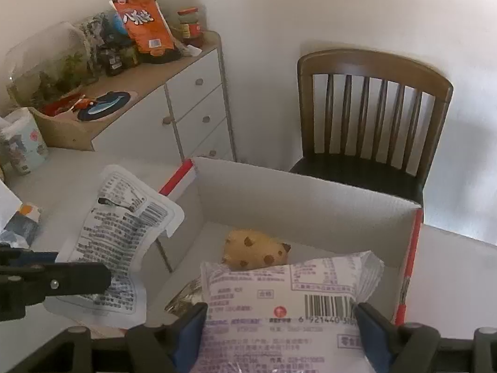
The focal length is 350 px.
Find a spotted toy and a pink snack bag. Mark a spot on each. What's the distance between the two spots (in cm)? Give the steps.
Spotted toy: pixel (257, 254), depth ≈ 39.4 cm
Pink snack bag: pixel (283, 328), depth ≈ 11.9 cm
Difference across the image ≈ 3.1 cm
Depth difference = 39.4 - 11.9 = 27.5 cm
Distance = sqrt(difference across the image^2 + depth difference^2) = sqrt(3.1^2 + 27.5^2) = 27.7 cm
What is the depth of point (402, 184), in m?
1.037
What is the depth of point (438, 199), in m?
1.188
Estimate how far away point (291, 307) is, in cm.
12.4
